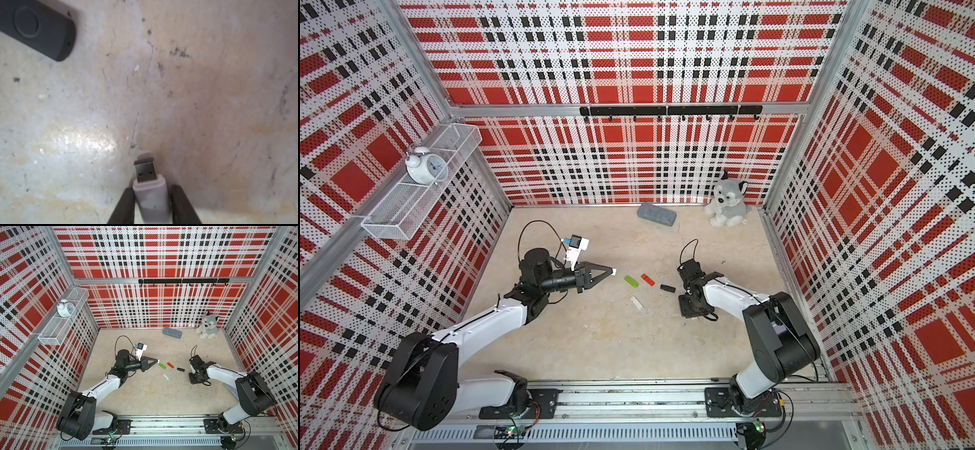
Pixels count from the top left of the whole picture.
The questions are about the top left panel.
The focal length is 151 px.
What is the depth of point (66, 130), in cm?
8.7
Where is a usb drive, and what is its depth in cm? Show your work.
Pixel: (153, 203)
Opposite edges: (137, 203), (168, 196)
Apparent size = √((168 - 137)² + (203 - 196)²) = 32 px
Physical size ≈ 1.9 cm
Distance = focal length · physical size / apparent size = 151 · 1.9 / 32 = 9.0 cm
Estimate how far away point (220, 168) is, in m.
0.09
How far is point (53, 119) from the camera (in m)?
0.09
